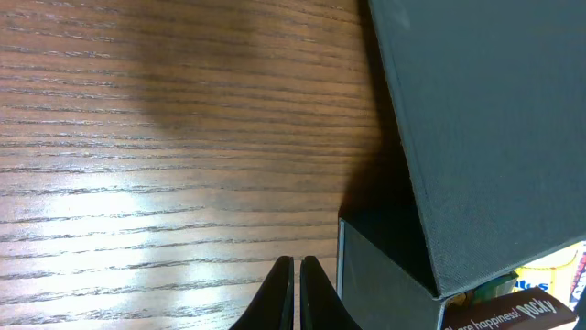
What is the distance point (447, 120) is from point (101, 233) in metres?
0.171

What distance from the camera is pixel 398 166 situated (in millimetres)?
200

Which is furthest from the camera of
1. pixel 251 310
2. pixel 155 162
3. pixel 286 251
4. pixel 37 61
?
pixel 286 251

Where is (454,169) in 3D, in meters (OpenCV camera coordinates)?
(0.071, 0.002, 0.132)

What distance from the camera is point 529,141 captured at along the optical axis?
14.8 cm

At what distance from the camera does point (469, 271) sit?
0.121 meters

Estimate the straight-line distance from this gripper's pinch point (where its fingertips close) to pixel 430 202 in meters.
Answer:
0.068

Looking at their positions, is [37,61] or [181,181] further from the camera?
[181,181]

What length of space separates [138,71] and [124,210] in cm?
6.5

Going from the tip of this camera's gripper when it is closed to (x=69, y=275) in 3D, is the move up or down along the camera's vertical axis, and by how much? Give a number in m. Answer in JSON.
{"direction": "down", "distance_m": 0.019}

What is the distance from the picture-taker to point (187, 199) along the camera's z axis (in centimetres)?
15.1

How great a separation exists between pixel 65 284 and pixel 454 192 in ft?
0.608

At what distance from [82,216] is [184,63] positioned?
8.4 centimetres

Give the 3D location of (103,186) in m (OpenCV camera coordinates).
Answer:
(-0.087, 0.010, 0.134)

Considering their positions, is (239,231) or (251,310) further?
(239,231)

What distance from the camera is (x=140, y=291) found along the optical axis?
0.157 metres

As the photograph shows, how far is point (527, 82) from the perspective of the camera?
158mm

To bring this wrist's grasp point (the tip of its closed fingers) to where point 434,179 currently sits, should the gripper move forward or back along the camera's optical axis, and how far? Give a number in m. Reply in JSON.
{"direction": "forward", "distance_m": 0.033}

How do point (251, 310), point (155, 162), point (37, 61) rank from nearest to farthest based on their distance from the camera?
1. point (251, 310)
2. point (37, 61)
3. point (155, 162)

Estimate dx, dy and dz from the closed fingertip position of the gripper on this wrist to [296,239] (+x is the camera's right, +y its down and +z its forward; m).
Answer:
(0.002, 0.012, 0.090)

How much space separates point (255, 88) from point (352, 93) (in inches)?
2.26

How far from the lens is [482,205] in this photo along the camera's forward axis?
130 mm

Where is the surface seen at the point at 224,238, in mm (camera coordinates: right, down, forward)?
(-39, 41, 166)

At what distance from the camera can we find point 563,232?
13.6cm

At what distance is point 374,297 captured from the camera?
16.6 cm

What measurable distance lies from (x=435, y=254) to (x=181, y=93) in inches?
5.10
